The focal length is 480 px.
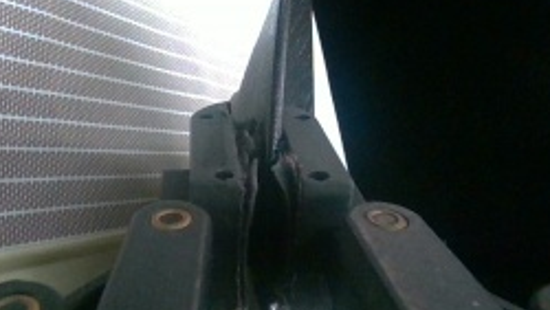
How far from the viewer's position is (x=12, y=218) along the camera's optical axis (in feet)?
0.554

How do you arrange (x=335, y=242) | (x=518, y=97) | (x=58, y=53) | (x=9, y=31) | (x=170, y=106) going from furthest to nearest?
1. (x=518, y=97)
2. (x=170, y=106)
3. (x=58, y=53)
4. (x=9, y=31)
5. (x=335, y=242)

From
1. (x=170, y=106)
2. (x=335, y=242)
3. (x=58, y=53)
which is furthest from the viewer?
(x=170, y=106)

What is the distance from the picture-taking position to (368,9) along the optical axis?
4.161 feet

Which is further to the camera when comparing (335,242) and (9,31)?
(9,31)

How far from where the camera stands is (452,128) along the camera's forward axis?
3.912 ft

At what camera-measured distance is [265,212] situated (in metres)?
0.093

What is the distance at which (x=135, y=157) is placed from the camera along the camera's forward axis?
0.240 metres

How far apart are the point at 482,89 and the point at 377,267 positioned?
1.202m

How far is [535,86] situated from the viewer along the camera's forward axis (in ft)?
3.664

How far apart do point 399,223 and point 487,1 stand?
1.236m

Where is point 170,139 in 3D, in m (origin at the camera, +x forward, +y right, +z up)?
(0.272, -0.061, 0.009)

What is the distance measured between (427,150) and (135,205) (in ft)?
3.508

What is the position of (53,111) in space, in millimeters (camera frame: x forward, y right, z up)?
(196, -97, 19)

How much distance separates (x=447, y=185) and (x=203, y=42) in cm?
98.3

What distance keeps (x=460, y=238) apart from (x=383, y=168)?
0.760 ft

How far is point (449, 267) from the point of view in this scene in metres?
0.066

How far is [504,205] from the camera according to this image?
3.759ft

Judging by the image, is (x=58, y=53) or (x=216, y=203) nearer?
(x=216, y=203)

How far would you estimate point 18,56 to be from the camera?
18.4 centimetres

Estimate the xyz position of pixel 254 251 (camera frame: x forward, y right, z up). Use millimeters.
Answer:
(93, -4, -18)

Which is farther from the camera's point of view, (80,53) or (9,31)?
(80,53)
